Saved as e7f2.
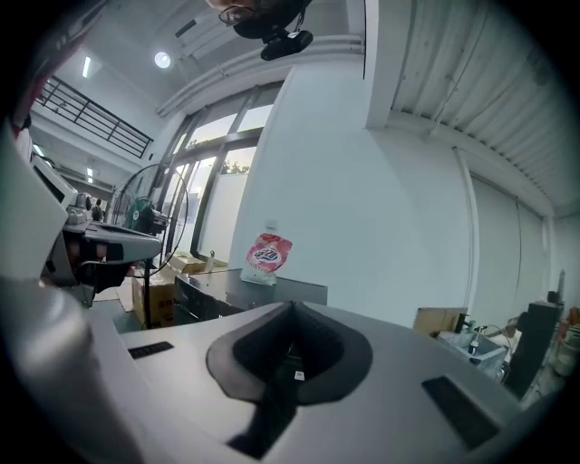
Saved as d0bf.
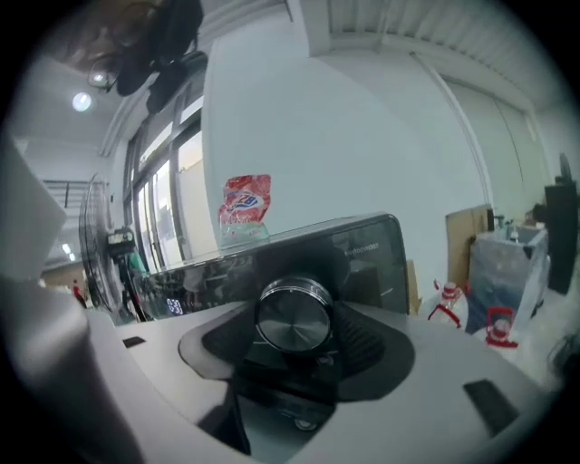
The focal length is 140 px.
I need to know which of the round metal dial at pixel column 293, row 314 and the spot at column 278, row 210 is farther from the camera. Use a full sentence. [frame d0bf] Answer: For the round metal dial at pixel column 293, row 314 versus the spot at column 278, row 210, the deeper object is the spot at column 278, row 210.
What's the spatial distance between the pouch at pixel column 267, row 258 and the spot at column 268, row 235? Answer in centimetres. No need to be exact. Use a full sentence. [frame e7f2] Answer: In the real scene, the pouch at pixel column 267, row 258 and the spot at column 268, row 235 are separated by 13 cm, point to point.
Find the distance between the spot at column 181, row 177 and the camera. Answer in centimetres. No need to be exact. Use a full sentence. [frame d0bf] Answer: Looking through the camera, the spot at column 181, row 177 is about 157 cm away.
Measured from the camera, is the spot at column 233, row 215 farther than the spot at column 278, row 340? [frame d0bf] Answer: yep
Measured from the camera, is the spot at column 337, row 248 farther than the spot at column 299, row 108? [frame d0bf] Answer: nope
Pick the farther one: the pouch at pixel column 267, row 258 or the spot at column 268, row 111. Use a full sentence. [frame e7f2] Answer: Of the pouch at pixel column 267, row 258 and the spot at column 268, row 111, the one farther from the camera is the spot at column 268, row 111.
